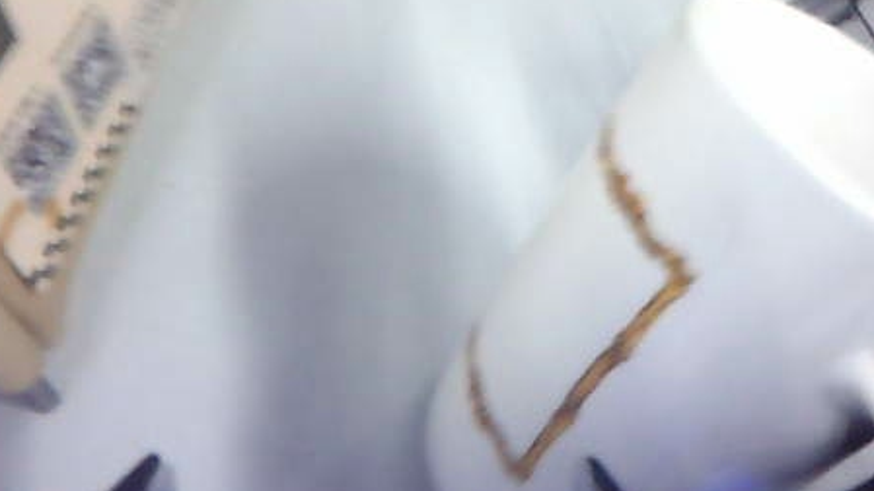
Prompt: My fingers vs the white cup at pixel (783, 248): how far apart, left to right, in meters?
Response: right 0.052 m

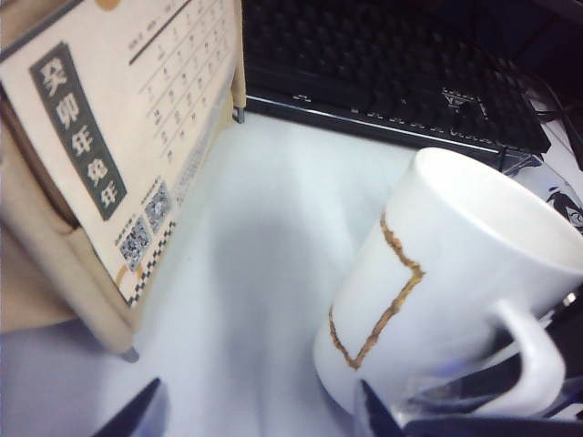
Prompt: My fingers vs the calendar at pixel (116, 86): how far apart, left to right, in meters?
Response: left 0.053 m

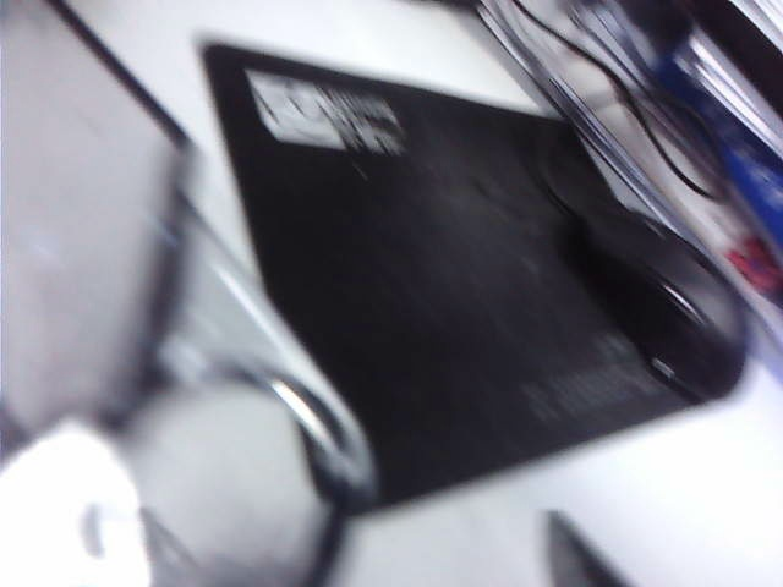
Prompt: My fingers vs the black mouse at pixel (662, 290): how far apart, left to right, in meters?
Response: right 0.131 m

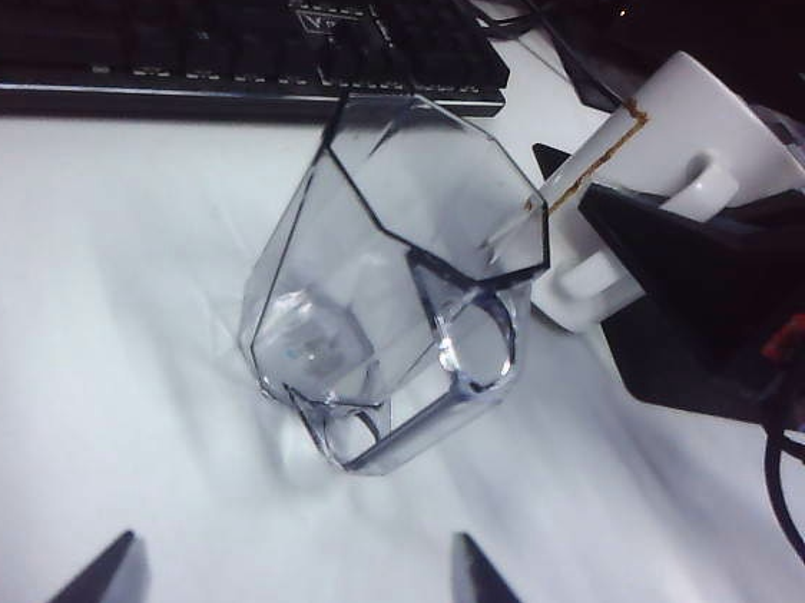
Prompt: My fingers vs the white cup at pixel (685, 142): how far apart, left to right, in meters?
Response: right 0.138 m

